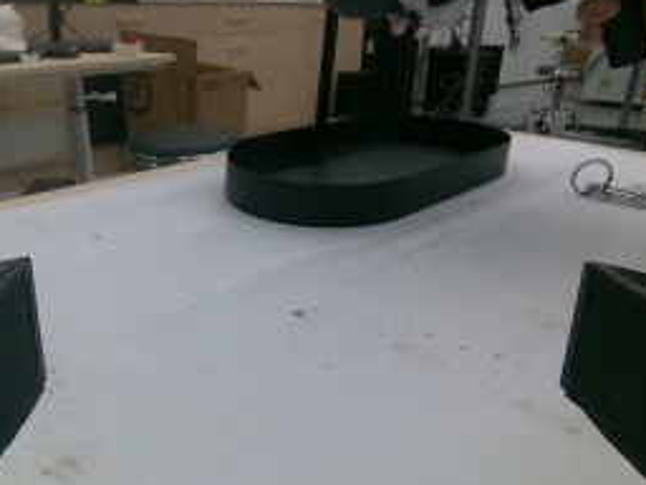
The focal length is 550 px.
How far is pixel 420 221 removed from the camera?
392 millimetres

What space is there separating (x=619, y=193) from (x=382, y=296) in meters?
0.270

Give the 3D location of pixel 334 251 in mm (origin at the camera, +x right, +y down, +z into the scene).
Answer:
(6, 5, 335)

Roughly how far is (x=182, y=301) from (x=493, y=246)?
19.9cm

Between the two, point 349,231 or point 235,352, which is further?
point 349,231

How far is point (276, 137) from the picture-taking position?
49.0cm

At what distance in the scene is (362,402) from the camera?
20.6 centimetres

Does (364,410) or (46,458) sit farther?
(364,410)

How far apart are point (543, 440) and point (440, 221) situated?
0.705ft

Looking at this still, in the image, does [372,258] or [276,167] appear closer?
[372,258]

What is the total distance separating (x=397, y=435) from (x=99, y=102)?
229.1 centimetres

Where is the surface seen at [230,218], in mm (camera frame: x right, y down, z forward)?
(-65, -17, 377)

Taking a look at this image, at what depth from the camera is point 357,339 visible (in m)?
0.246

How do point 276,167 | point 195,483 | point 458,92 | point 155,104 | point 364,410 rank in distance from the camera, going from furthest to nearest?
point 458,92, point 155,104, point 276,167, point 364,410, point 195,483

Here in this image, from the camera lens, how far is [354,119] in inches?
22.47

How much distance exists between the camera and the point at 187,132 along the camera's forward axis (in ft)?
4.707

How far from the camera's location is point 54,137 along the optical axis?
184.8 centimetres

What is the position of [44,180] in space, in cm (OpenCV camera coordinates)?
(-117.0, -26.2, 216.1)

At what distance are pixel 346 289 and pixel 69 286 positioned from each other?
0.479 ft

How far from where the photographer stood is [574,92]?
3.977 metres

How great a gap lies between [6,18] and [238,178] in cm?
156.4

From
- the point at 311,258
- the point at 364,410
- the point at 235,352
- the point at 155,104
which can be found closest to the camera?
the point at 364,410

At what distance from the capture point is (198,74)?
205.2 centimetres
